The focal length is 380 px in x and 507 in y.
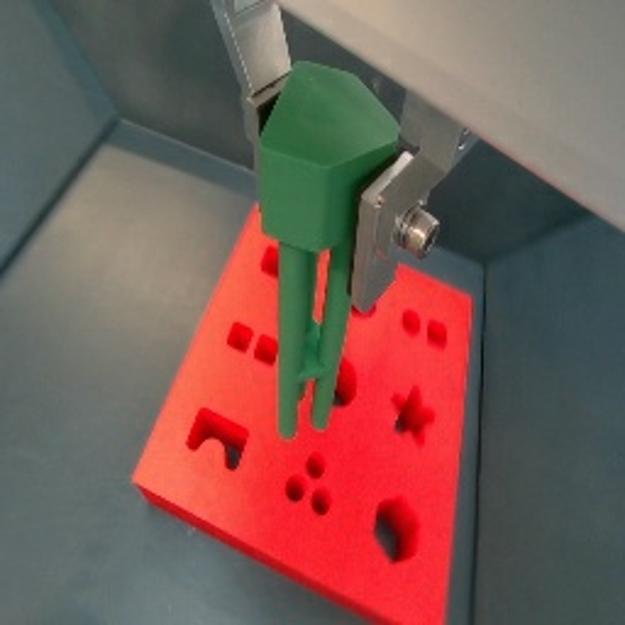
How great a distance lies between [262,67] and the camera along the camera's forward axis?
0.412 feet

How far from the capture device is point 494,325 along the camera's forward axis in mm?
413

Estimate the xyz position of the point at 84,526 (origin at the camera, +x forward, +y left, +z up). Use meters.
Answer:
(0.299, 0.175, -0.127)

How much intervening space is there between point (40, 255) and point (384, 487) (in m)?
0.38

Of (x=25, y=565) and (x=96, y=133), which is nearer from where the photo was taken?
(x=25, y=565)

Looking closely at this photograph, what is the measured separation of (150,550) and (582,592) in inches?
12.43

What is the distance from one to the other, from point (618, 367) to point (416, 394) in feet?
0.54

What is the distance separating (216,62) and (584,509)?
47.3cm

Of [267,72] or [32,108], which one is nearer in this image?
[267,72]

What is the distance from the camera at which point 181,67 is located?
44.3cm

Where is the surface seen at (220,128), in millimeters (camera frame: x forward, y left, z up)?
(467, 104, 170)

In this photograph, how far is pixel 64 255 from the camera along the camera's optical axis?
0.40 metres

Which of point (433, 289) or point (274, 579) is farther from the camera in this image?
point (433, 289)

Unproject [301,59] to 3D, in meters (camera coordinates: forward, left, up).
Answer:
(0.406, 0.004, 0.203)

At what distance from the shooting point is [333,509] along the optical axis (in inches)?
10.96

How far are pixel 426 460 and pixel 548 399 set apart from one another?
12.9 cm

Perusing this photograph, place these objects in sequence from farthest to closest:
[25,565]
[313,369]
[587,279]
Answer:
[587,279] → [25,565] → [313,369]

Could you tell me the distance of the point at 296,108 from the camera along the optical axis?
11.6 centimetres

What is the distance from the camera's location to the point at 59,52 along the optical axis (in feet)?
1.47

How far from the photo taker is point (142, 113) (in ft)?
1.59

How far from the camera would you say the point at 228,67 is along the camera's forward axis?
42.9 centimetres

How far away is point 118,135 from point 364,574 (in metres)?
0.47

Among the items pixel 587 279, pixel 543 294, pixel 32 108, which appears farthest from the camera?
pixel 32 108
